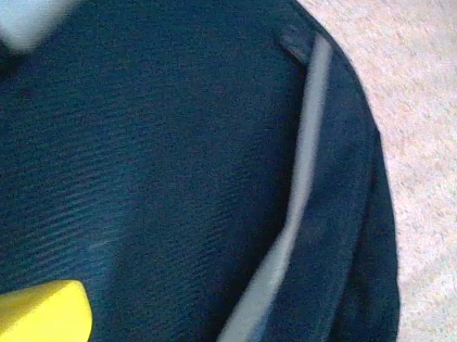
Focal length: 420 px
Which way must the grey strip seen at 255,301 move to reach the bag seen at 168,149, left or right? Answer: Left
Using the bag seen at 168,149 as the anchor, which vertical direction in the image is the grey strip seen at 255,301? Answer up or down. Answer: Down
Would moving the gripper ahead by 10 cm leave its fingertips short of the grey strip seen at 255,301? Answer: No
